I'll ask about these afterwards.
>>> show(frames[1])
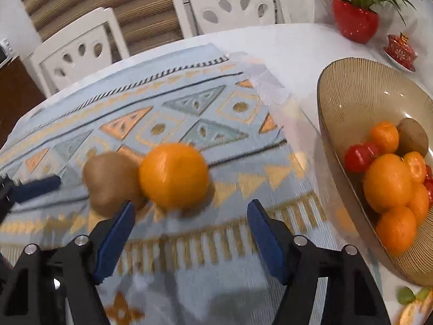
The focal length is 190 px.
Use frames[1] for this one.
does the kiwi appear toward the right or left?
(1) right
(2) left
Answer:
(2)
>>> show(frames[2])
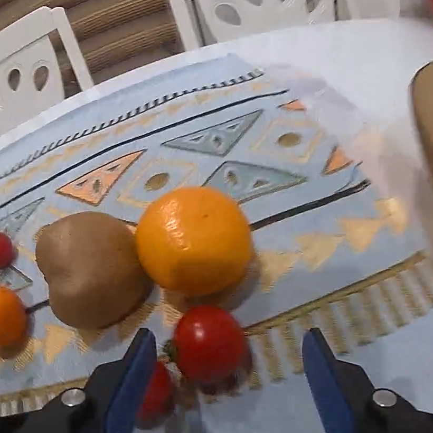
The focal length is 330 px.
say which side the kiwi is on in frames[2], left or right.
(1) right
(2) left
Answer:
(2)
